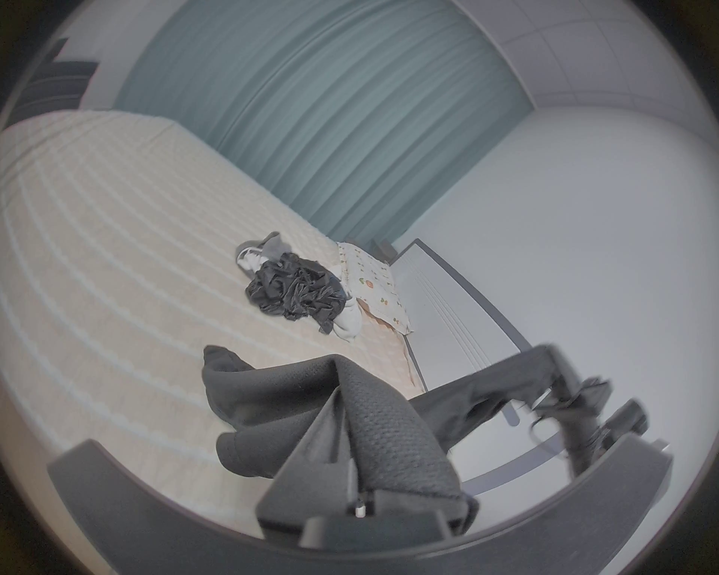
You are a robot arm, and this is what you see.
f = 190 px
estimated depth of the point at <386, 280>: 124 centimeters
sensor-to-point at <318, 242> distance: 113 centimeters
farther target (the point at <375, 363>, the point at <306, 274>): the point at <375, 363>
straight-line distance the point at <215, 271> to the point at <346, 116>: 150 centimeters
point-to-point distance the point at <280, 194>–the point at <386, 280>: 111 centimeters
